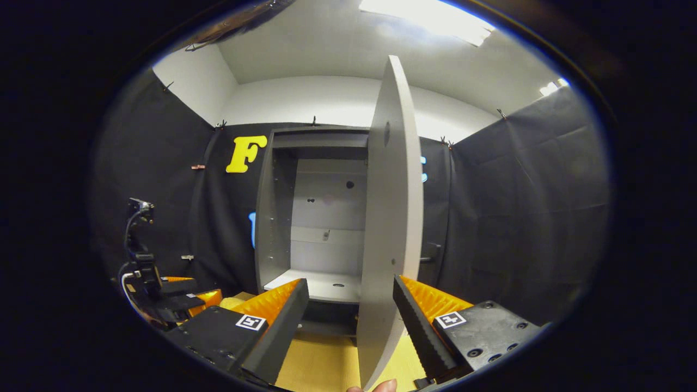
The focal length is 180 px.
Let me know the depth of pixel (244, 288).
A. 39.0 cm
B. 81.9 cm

B. 81.9 cm

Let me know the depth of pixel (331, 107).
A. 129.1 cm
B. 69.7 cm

A. 129.1 cm

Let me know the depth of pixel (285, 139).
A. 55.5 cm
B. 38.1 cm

A. 55.5 cm

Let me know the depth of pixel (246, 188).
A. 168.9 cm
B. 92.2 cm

B. 92.2 cm

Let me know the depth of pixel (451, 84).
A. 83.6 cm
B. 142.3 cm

B. 142.3 cm

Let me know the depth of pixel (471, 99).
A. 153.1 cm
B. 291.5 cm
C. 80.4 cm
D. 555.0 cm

A. 153.1 cm

